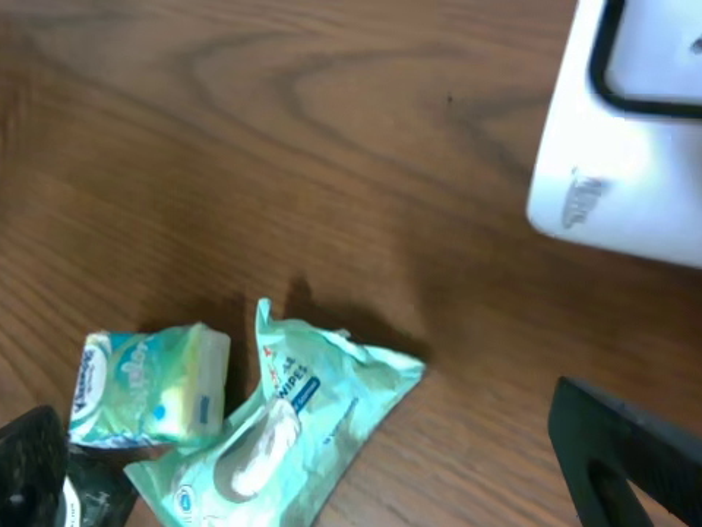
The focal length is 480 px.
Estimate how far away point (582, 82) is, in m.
0.16
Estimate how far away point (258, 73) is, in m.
0.30
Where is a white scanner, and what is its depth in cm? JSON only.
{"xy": [663, 132], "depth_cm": 14.7}
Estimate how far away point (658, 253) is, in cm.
18.2
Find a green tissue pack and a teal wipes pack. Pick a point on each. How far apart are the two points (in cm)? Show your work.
Green tissue pack: at (151, 384), depth ≈ 21.6 cm
Teal wipes pack: at (297, 417), depth ≈ 18.0 cm
Offset in the image plane ≈ 6.6 cm
Depth offset = 21.6 - 18.0 = 3.6 cm
Total distance = √(offset in the image plane² + depth offset²) = √(6.6² + 3.6²) = 7.5 cm
